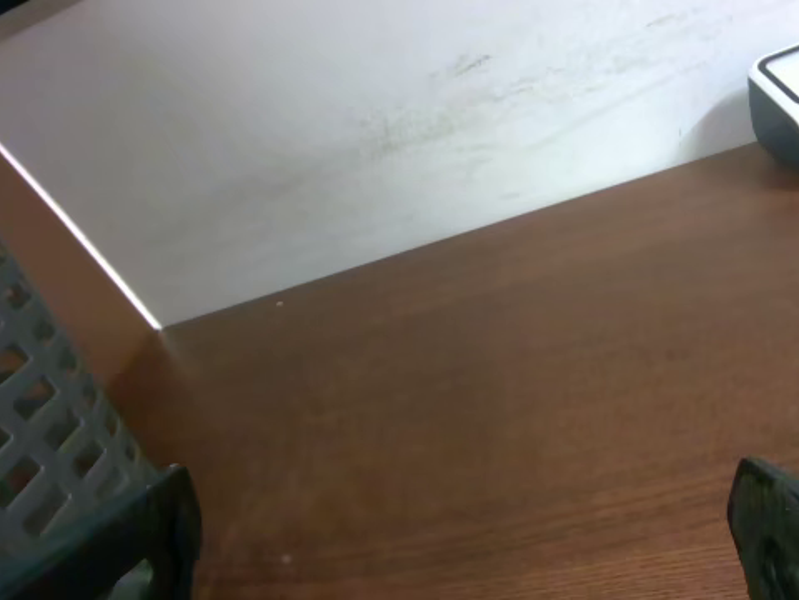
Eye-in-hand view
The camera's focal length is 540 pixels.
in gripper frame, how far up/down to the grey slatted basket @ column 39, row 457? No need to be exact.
down: 12 centimetres
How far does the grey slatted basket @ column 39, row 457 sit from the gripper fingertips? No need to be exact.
around 29 centimetres
